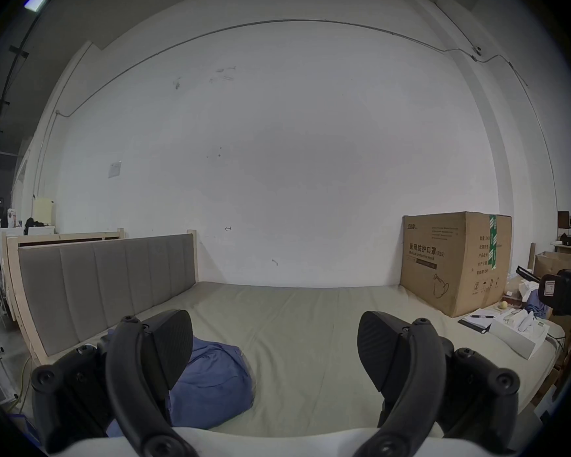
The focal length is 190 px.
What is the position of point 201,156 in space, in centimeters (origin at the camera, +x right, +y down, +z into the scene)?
(-64.3, -55.9, 127.1)

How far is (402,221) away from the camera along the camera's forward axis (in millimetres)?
1196

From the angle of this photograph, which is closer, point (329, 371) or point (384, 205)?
point (329, 371)

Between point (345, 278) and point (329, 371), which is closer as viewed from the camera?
point (329, 371)

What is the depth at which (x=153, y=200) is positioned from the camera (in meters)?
1.298

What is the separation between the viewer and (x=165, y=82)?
1283 mm

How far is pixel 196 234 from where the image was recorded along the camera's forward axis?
128.0 centimetres

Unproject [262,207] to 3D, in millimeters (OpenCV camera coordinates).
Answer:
(-156, -145, 1251)

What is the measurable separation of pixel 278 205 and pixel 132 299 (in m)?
1.019

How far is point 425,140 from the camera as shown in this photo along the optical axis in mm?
1165

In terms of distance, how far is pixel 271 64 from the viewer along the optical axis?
1.227 metres

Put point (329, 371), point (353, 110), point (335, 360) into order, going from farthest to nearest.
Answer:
point (353, 110)
point (335, 360)
point (329, 371)

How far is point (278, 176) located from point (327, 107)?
680 mm

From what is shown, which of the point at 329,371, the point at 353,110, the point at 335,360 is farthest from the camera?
the point at 353,110

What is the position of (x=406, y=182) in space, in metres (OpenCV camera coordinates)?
(0.911, -0.338, 1.187)

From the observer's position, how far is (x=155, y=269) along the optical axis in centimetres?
80.1

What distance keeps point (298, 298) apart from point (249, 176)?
0.858m

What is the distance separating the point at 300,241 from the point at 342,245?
283 millimetres

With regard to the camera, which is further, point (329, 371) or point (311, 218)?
point (311, 218)

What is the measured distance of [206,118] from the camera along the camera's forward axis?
4.151 ft

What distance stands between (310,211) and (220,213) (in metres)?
0.632

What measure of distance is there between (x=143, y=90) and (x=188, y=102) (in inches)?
33.71

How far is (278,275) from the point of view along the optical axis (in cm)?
125.0
